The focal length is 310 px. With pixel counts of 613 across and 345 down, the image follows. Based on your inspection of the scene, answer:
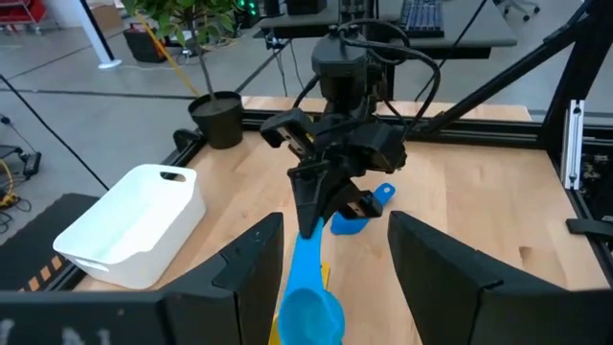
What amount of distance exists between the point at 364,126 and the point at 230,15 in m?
0.371

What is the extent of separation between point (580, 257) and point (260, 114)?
0.671 m

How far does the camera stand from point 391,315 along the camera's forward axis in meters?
0.383

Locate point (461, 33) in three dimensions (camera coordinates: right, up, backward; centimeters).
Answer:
(46.6, 43.5, -94.0)

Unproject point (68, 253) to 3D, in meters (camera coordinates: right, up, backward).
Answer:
(-0.326, -0.106, -0.415)

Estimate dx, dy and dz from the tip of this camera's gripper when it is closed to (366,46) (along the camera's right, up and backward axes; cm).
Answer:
(5.2, 15.7, -22.2)

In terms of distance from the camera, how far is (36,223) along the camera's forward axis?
1822 mm

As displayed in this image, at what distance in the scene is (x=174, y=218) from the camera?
0.477m

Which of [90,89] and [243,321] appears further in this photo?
[90,89]

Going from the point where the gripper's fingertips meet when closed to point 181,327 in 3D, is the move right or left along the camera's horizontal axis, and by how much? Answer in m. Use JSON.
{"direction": "left", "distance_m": 0.026}

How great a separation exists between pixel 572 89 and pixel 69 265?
0.860m

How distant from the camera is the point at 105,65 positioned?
429.0 centimetres

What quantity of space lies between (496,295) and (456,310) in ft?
0.045

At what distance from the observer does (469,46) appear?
905 millimetres

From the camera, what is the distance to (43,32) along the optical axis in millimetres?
5224

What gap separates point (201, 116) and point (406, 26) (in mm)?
706

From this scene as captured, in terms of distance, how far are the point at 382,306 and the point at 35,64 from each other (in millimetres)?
5749

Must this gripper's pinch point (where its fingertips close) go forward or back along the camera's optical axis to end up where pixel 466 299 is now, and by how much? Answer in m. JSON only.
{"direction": "back", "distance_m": 0.048}

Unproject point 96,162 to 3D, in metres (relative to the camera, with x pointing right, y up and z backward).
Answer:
(-1.649, 0.101, -2.382)

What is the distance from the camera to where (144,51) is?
414.1 cm

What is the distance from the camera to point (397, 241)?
9.6 centimetres

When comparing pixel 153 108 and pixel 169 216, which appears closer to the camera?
pixel 169 216

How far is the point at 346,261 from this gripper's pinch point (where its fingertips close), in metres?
0.362

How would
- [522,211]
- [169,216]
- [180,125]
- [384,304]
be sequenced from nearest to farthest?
[384,304]
[522,211]
[169,216]
[180,125]

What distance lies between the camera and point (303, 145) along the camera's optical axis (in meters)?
0.326

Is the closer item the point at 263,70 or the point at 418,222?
the point at 418,222

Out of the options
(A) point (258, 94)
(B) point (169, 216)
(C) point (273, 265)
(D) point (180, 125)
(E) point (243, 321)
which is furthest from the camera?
(A) point (258, 94)
